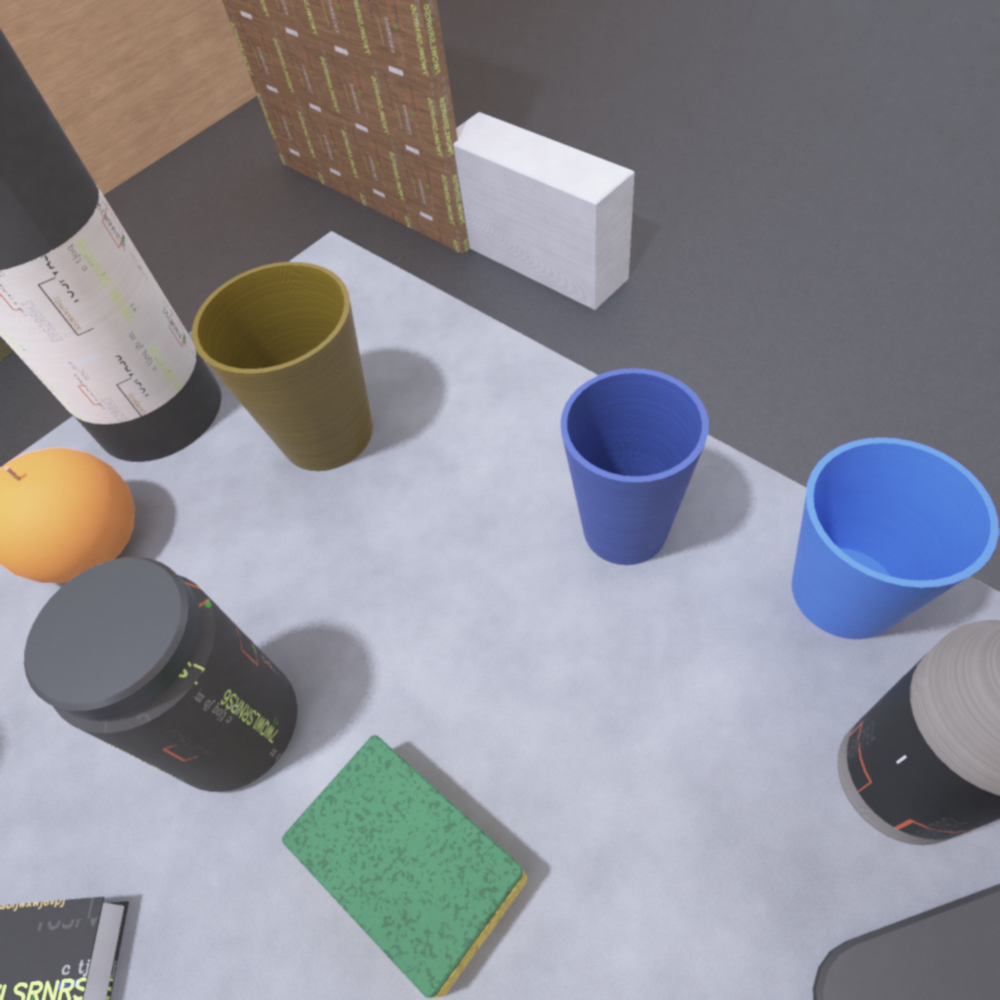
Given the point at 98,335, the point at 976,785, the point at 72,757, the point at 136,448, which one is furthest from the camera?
the point at 136,448

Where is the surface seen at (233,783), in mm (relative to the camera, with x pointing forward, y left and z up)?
(349, 127, -135)

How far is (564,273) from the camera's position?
184.8cm

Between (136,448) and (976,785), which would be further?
(136,448)

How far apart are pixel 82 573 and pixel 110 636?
34 millimetres

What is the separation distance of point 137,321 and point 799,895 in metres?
0.444

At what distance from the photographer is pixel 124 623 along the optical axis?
27.5 centimetres

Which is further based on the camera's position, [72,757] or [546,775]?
[72,757]

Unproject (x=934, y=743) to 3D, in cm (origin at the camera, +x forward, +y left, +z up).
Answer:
(25.0, -14.8, -8.3)

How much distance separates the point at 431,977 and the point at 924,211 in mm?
2245

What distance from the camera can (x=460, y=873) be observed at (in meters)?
0.304

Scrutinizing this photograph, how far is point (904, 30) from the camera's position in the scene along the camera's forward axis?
8.089 feet

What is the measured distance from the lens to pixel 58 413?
185.8 centimetres

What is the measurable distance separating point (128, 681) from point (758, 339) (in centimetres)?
173.5

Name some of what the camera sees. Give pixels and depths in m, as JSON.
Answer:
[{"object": "sponge", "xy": [406, 865], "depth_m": 0.308}]

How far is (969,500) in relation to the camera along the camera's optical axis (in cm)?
32.5

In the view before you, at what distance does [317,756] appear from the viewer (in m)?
0.366

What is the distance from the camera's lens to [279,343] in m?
0.456
